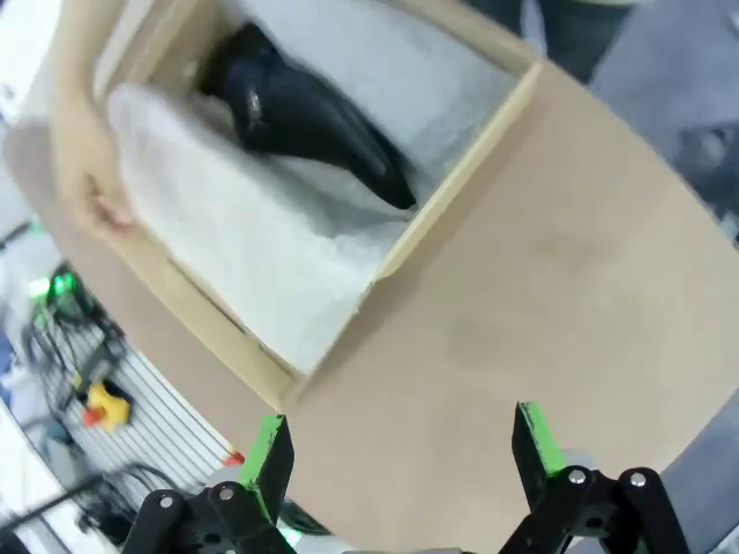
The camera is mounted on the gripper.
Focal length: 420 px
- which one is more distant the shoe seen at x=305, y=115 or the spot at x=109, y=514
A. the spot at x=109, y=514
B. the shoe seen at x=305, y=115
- A. the spot at x=109, y=514
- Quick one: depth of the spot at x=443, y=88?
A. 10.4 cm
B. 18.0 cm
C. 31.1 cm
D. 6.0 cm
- C. 31.1 cm
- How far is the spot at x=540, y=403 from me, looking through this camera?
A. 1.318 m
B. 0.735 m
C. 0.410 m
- C. 0.410 m
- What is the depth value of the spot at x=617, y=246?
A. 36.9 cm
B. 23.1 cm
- A. 36.9 cm
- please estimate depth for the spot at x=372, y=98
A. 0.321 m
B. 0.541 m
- A. 0.321 m
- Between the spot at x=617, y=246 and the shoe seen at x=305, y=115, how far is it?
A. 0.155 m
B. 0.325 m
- B. 0.325 m
